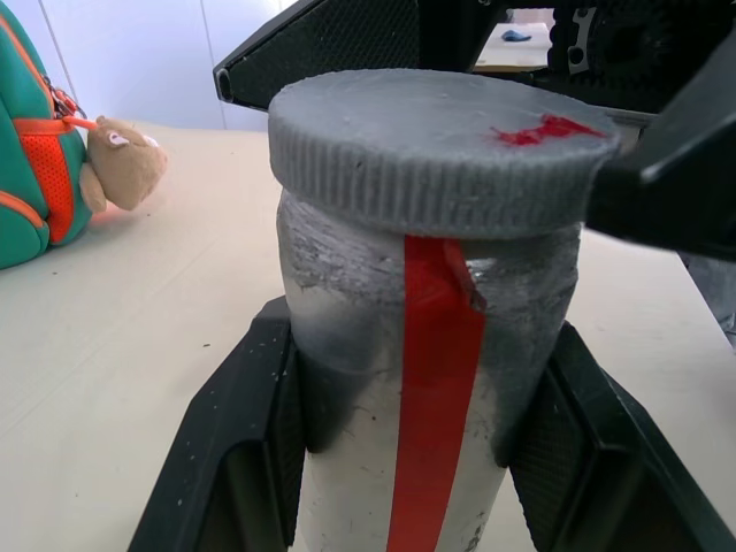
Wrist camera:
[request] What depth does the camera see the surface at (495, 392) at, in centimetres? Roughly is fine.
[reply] 6
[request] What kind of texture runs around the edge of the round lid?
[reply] Fine vertical ridges
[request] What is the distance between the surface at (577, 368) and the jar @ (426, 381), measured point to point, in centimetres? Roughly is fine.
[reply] 2
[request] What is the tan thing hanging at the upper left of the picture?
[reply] It looks like a small plush toy animal.
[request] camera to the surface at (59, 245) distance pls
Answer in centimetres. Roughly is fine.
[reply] 46
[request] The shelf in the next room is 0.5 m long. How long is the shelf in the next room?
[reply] 0.5 m
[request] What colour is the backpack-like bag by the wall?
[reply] It is teal green with orange trim.
